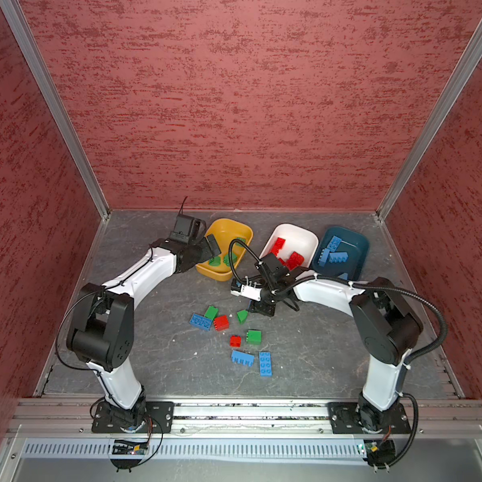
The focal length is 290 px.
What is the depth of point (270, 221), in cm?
121.6
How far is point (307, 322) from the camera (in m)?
0.931
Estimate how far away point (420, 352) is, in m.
0.507
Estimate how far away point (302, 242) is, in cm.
110.5
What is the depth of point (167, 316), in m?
0.945
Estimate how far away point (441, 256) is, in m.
0.928
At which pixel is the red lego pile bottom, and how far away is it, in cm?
(221, 323), 91.8 cm
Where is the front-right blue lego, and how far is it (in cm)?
(334, 257), 105.1 cm
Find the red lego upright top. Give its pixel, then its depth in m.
(295, 260), 1.050 m
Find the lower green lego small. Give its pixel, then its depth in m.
(242, 316), 0.916 m
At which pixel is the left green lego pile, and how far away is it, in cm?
(211, 311), 92.2 cm
